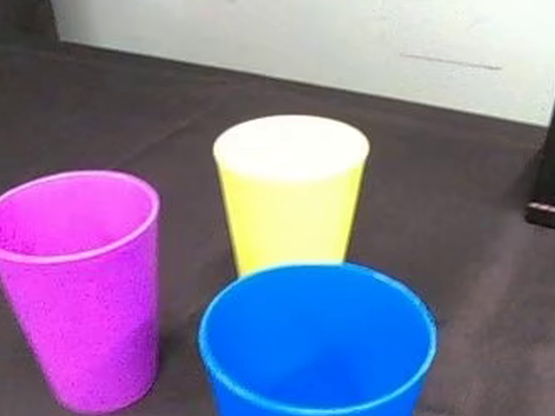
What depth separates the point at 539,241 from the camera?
0.37 meters

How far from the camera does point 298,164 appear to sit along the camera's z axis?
0.990 feet

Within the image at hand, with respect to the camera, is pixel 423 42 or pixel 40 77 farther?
pixel 423 42

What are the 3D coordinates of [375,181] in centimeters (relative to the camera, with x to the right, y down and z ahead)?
(6.2, -1.6, 43.2)

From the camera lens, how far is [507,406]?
259mm

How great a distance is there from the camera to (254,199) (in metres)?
0.27

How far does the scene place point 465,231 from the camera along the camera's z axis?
1.242 ft

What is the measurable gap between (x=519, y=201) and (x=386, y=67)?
18.17 inches

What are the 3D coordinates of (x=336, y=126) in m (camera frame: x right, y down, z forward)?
(0.026, -0.035, 0.298)

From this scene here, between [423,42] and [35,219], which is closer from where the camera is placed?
[35,219]

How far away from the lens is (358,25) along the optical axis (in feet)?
2.74

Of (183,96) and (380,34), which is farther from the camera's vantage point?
(380,34)

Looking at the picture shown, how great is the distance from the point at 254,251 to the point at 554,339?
141 mm

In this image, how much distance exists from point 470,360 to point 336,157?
0.347 ft

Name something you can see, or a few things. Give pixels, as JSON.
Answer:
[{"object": "blue cup", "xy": [318, 406]}]

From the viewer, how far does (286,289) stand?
0.679 feet

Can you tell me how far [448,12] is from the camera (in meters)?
0.77

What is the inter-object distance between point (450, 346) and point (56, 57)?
20.84 inches
